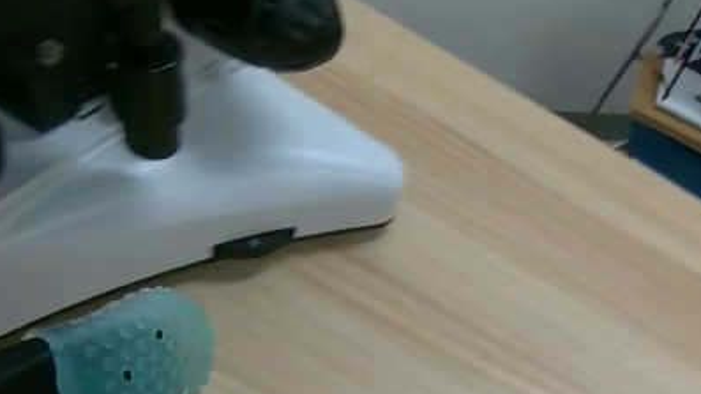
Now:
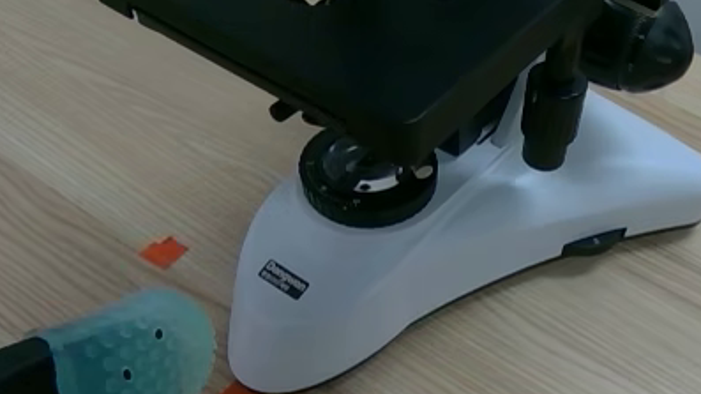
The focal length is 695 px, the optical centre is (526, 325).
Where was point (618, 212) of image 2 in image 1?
[278, 210]
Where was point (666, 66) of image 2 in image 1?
[305, 43]
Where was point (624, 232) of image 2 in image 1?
[292, 232]
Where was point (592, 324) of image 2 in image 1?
[247, 339]
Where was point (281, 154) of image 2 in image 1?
out of view
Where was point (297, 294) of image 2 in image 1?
out of view
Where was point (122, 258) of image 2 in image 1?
out of view
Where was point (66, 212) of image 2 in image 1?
out of view
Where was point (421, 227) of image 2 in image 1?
out of view
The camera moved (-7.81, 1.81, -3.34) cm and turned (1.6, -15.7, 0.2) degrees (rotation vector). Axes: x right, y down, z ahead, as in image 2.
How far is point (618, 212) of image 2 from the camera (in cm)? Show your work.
Match in image 1: (278, 210)
Lens distortion: small
With the camera's turn undone = (278, 210) rotated by (-1.6, 15.7, -0.2) degrees = (478, 236)
Shift in x = 478 - 618 = -140 px
Pixels from centre = 478 - 526 = -48 px
Depth = (focal length * move right - pixels from centre * move ahead) / shift = (695 * (-7.81) - (-48) * (-3.34)) / (-140) = (-5427.95 - 160.32) / (-140) = -5588.27 / (-140) = 39.9 cm
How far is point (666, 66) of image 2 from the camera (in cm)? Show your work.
Match in image 1: (305, 43)
Lens distortion: small
With the camera's turn undone = (305, 43) rotated by (-1.6, 15.7, -0.2) degrees = (503, 78)
Shift in x = 503 - 666 = -163 px
Pixels from centre = 503 - 526 = -23 px
Depth = (focal length * move right - pixels from centre * move ahead) / shift = (695 * (-7.81) - (-23) * (-3.34)) / (-163) = (-5427.95 - 76.82) / (-163) = -5504.77 / (-163) = 33.8 cm
